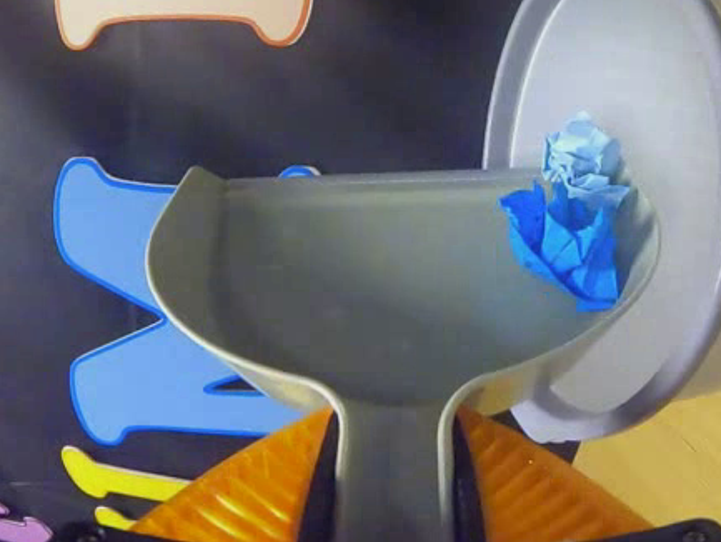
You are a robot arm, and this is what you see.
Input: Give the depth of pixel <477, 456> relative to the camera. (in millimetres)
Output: 119 millimetres.
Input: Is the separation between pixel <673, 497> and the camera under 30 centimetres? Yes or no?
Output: No.
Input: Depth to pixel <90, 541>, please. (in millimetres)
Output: 74 millimetres.
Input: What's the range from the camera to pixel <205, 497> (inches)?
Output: 4.0 inches.
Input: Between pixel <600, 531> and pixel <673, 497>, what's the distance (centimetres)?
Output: 49.2 centimetres.
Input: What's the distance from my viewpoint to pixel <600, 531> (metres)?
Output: 0.086 metres.
